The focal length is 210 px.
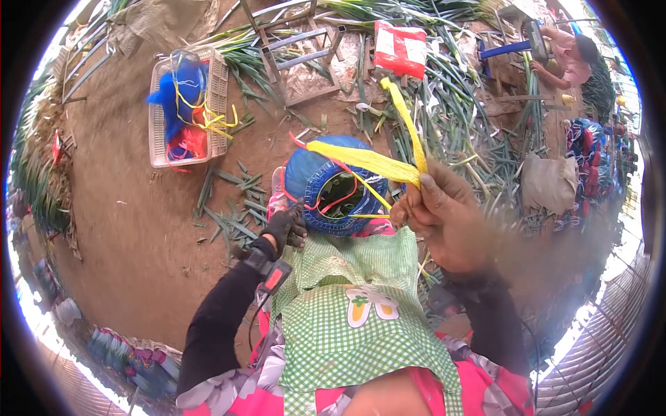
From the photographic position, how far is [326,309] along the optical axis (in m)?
0.244

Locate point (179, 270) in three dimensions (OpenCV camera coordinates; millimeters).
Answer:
(-1112, 465, 1214)

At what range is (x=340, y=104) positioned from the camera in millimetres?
1065

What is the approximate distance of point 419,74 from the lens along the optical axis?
32.83 inches

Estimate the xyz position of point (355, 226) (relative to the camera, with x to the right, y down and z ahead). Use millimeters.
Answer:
(64, 52, 578)

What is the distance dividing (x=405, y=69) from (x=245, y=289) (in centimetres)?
104.5

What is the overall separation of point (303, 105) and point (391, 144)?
53.5 centimetres

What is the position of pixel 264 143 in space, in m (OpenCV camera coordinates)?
(-0.370, -0.347, 1.081)

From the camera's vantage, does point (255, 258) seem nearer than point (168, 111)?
Yes

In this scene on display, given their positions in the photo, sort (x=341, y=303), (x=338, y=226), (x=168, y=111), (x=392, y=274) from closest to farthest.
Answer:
(x=341, y=303) → (x=392, y=274) → (x=338, y=226) → (x=168, y=111)

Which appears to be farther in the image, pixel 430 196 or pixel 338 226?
pixel 338 226

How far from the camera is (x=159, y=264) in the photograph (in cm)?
118.6

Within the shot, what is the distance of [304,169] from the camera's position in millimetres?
528

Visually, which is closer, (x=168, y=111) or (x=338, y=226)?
(x=338, y=226)

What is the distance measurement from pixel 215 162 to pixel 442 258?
122.1 centimetres

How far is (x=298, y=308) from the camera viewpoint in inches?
10.24

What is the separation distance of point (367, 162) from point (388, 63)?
0.876m

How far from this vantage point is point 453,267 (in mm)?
187

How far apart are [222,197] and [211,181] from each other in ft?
0.402

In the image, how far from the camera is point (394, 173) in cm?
17.9

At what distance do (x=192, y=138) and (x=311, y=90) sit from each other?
0.686 m

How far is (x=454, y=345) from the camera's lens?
0.736ft

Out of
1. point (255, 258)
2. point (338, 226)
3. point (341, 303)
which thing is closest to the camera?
point (341, 303)
